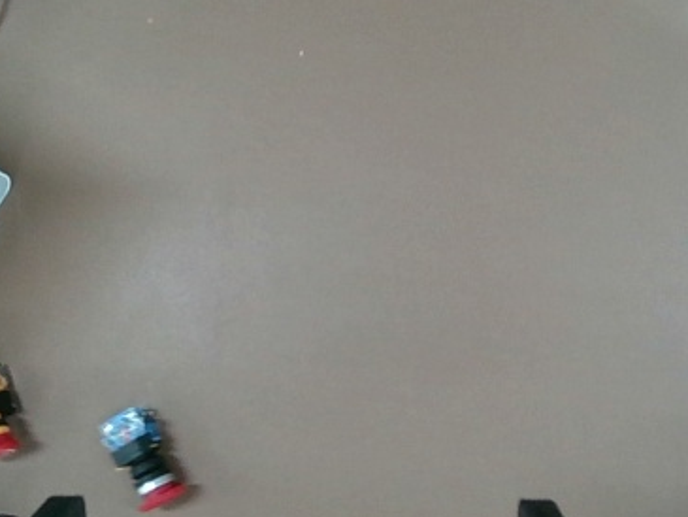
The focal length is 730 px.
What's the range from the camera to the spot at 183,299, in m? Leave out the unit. 0.601
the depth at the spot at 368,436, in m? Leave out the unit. 0.567
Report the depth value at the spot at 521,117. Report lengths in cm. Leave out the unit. 57.5
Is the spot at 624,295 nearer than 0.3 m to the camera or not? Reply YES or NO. NO
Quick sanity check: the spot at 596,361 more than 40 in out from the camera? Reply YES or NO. NO
